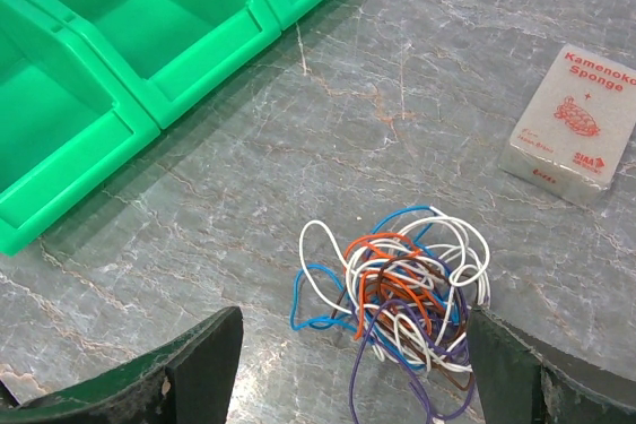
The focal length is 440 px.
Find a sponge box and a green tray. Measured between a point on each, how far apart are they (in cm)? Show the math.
Sponge box: at (576, 118), depth ≈ 29.5 cm
Green tray: at (107, 123), depth ≈ 27.3 cm
Gap in the image plane ≈ 30.3 cm
Depth gap = 29.5 − 27.3 = 2.2 cm
Distance = √(gap in the image plane² + depth gap²) = √(30.3² + 2.2²) = 30.4 cm
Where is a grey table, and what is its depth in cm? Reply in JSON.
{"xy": [226, 208], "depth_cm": 29.9}
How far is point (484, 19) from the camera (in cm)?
37.5
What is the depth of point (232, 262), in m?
0.282
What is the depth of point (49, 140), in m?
0.321
